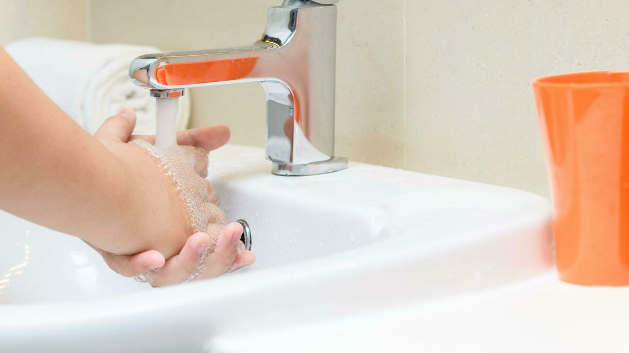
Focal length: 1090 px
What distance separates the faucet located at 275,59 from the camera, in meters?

Approx. 0.676 m

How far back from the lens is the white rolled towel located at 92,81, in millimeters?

Approx. 838 mm

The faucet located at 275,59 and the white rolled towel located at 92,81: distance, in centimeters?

Approx. 21.4 cm

